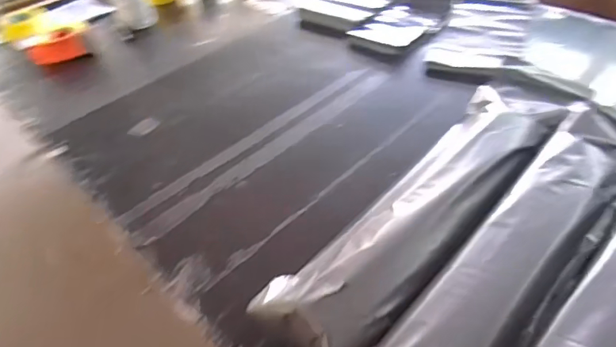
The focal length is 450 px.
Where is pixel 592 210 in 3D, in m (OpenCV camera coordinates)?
(0.412, 0.054, 0.646)

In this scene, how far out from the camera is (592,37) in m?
1.15

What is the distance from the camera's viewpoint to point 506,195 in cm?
65.0

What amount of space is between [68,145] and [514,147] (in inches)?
34.50

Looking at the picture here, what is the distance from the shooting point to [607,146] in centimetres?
79.2

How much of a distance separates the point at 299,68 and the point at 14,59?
86.8cm

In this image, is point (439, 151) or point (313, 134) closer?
point (439, 151)

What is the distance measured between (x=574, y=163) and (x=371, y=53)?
60.5 cm

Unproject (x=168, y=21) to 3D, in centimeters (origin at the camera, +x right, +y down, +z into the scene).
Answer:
(-46.6, -51.0, 149.7)

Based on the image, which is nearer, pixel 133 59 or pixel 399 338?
pixel 399 338

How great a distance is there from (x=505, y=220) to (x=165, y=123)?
0.72 metres

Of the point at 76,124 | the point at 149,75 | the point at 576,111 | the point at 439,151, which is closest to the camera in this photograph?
the point at 439,151

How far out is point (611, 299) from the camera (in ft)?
1.70

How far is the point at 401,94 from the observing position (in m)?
0.97

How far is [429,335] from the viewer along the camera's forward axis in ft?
1.63

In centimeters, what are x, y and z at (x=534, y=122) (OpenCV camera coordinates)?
(40.3, -9.1, 79.2)

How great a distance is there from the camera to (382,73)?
1.07 metres

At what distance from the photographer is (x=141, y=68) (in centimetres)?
138.9

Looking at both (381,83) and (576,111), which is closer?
(576,111)

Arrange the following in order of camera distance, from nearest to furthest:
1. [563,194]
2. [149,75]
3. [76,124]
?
[563,194] → [76,124] → [149,75]

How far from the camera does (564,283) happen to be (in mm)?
573

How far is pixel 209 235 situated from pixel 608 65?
1045 mm

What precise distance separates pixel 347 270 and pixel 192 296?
0.861 feet
